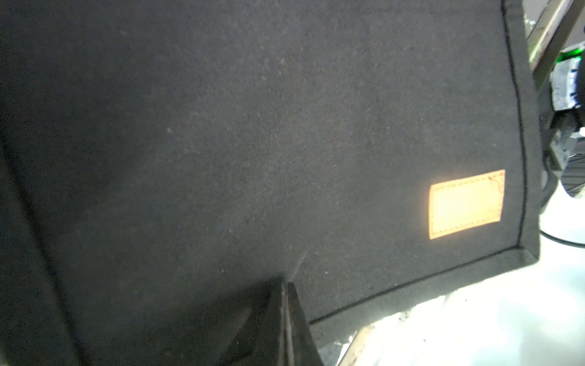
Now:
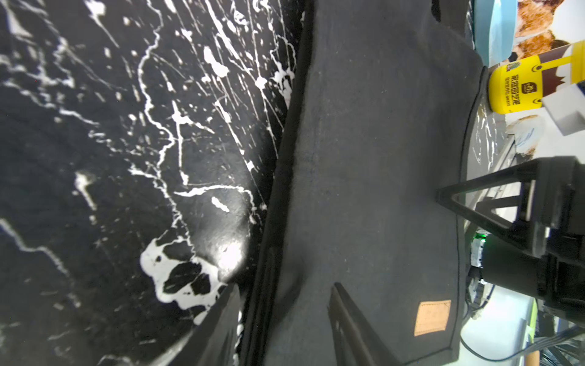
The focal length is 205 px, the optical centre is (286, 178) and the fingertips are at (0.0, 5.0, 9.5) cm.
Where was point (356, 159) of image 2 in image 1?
out of view
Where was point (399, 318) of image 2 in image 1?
[388, 217]
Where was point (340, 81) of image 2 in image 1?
out of view
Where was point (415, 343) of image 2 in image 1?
[435, 249]
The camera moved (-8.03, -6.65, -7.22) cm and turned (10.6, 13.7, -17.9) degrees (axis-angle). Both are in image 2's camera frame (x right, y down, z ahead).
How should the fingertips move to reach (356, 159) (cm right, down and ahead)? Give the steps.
Same point in image 1: out of view, so can't triangulate
Depth ≈ 13.1 cm
Right of the camera = (x - centre x) · depth / focal length = (356 - 286) · 13.1 / 205 = 4.5 cm
Down from the camera = (y - centre y) · depth / focal length = (159 - 178) · 13.1 / 205 = -1.2 cm
Offset = (right, down, depth) - fingertips = (4.5, -1.2, 13.1) - (0.0, 5.0, 9.5) = (4.5, -6.2, 3.6) cm
If I closed now, would that point be between the fingertips? no
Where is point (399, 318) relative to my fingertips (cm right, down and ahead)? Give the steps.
Same point in image 1: (388, 217)
Lens distortion: small
Corrected for the turn = (388, 217) rotated by (-10.6, -13.7, 17.9) degrees = (316, 275)
Disparity in x = 316 - 399 = -83 px
Pixels from centre = 316 - 286 = 30 px
Depth = (focal length · move right - pixels from centre · move ahead) / disparity = (205 · (-8.03) - 30 · (-7.22)) / (-83) = (-1646.15 - (-216.6)) / (-83) = -1429.55 / (-83) = 17.2 cm
Right of the camera ≈ 9.6 cm
Down from the camera ≈ 11.0 cm
Offset = (right, down, depth) - fingertips = (9.6, 11.0, 17.2) - (0.0, 5.0, 9.5) = (9.6, 6.0, 7.7) cm
If I closed now, would that point be between the fingertips? no
